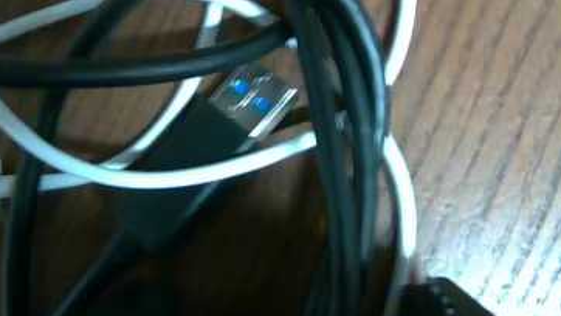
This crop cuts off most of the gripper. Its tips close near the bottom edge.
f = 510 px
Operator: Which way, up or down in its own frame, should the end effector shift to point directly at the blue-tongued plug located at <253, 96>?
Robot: up
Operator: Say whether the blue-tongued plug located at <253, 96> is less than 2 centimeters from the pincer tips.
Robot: no
